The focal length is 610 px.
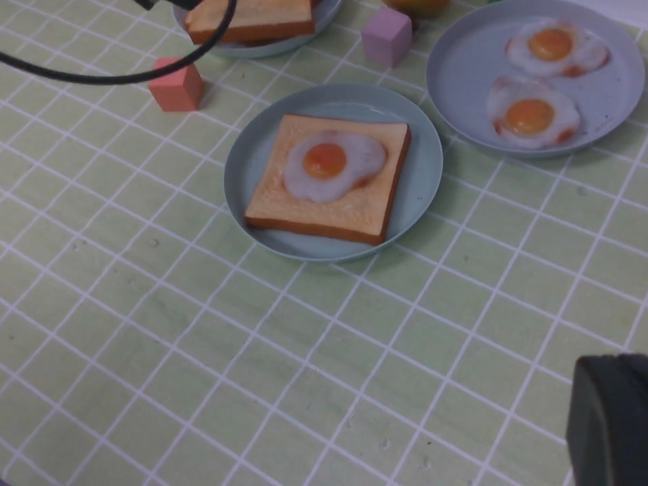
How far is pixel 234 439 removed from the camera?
1.408 feet

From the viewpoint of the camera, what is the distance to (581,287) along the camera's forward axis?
437 mm

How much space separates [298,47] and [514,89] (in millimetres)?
222

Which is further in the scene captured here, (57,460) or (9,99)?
(9,99)

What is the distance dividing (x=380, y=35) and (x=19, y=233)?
1.202 feet

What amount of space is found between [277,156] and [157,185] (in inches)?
4.55

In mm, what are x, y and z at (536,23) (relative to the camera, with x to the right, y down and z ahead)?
(201, -208, 573)

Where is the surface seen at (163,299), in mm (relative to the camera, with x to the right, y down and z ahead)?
(-128, 45, 499)

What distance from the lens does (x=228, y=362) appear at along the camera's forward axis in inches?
18.10

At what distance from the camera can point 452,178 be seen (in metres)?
0.508

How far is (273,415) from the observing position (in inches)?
17.03

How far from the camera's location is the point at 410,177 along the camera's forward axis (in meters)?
0.512

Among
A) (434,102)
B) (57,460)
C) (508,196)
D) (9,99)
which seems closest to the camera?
(57,460)

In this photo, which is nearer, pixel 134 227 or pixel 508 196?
pixel 508 196

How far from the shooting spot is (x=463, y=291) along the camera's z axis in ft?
1.488

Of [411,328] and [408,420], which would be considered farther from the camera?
[411,328]

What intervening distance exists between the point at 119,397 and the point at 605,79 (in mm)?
478

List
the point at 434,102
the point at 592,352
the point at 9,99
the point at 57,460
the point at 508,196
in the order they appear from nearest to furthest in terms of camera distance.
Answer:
the point at 592,352
the point at 57,460
the point at 508,196
the point at 434,102
the point at 9,99

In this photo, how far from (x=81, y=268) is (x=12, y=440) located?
0.466 ft

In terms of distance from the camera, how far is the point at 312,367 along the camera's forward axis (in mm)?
445

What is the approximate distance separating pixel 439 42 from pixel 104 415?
16.64 inches

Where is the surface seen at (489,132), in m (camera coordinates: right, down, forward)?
(0.142, -0.095, 0.520)

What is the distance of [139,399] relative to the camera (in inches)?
18.04
